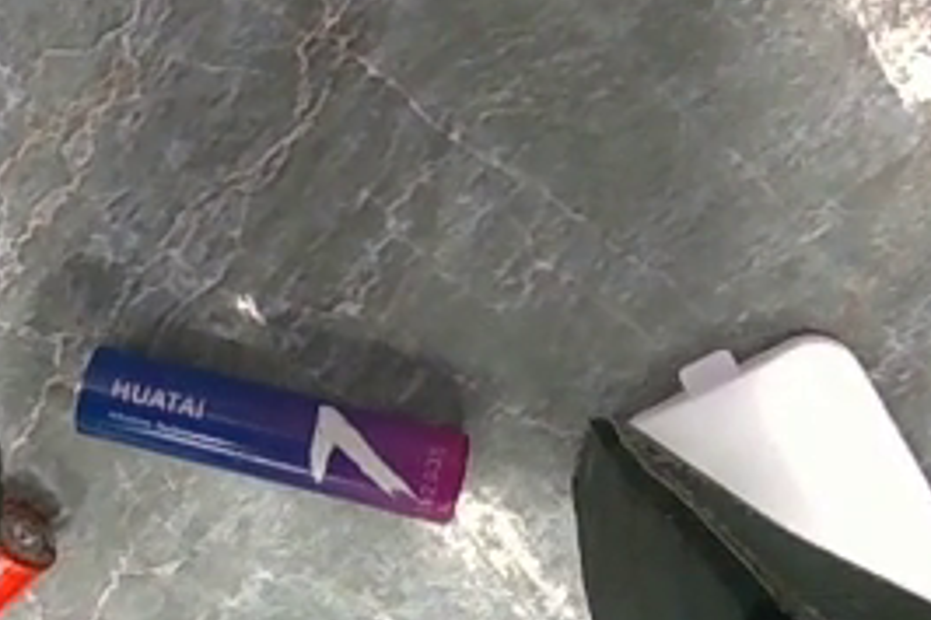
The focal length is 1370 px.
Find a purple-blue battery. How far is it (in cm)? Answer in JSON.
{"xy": [386, 460], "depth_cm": 14.8}
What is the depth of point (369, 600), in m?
0.163
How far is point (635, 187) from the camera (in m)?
0.142
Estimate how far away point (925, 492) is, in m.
0.145
